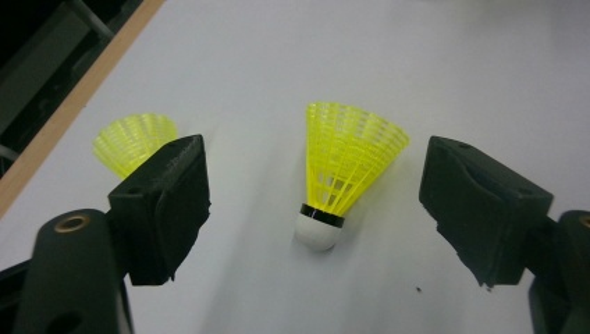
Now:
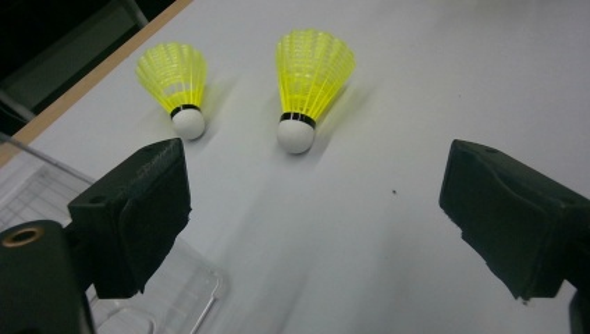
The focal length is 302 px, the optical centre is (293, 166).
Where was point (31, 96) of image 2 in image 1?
out of view
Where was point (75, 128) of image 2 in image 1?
[39, 210]
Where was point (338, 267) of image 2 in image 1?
out of view
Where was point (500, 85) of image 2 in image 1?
[520, 131]
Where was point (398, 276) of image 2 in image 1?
out of view
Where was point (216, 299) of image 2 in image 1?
out of view
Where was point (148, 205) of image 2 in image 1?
on the gripper
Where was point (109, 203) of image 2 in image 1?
on the gripper
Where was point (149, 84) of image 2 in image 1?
[112, 167]
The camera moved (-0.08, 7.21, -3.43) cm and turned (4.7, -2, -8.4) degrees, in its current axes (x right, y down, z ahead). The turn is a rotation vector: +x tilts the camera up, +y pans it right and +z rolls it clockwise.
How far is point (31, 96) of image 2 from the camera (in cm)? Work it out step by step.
In image 1: out of view, so can't triangulate
Estimated depth ≈ 134.6 cm
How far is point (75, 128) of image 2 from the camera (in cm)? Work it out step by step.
In image 1: (39, 210)
Lens distortion: small
With the camera's turn undone = (39, 210) rotated by (-4.7, 2, 8.4) degrees = (49, 198)
Shift in y = 198 - 128 = 70 px
Pixels from centre = 198 - 166 = 32 px
Depth = (focal length · move down - pixels from centre · move ahead) / shift = (302 · 7.21 - 32 · (-3.43)) / 70 = (2177.42 - (-109.76)) / 70 = 2287.18 / 70 = 32.7 cm
